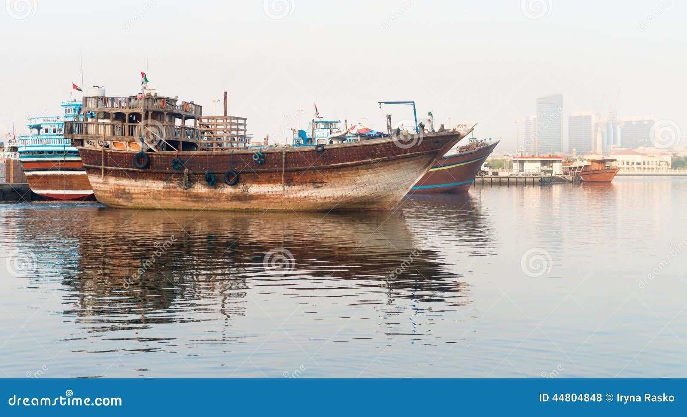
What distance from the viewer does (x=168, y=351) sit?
36.5 ft

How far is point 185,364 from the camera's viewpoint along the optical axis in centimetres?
1046

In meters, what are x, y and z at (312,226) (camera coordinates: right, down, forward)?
(-1.61, 0.94, 33.66)

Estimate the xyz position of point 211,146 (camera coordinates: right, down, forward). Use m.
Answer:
(-10.51, -4.94, 51.38)

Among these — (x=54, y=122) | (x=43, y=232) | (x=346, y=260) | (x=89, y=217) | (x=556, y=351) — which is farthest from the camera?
(x=54, y=122)

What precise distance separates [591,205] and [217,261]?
138 ft

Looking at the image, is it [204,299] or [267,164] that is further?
[267,164]

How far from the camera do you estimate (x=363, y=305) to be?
15.0 meters

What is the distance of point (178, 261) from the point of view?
70.8 feet

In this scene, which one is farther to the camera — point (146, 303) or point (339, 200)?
point (339, 200)

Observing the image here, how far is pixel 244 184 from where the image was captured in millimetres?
42188

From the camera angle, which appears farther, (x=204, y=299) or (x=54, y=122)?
(x=54, y=122)

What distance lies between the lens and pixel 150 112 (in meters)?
46.7

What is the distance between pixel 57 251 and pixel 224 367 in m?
16.3

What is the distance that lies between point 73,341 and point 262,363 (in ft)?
12.5

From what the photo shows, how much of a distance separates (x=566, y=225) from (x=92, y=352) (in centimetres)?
3070

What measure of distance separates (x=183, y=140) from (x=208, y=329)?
3635 centimetres

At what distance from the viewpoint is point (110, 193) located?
47750mm

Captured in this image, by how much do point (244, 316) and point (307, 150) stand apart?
26.9m

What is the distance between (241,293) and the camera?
1631 cm

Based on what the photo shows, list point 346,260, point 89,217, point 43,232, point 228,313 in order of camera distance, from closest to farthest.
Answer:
point 228,313, point 346,260, point 43,232, point 89,217

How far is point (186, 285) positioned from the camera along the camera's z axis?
17.2 meters

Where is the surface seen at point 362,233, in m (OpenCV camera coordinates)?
(0.88, 1.19, 30.31)
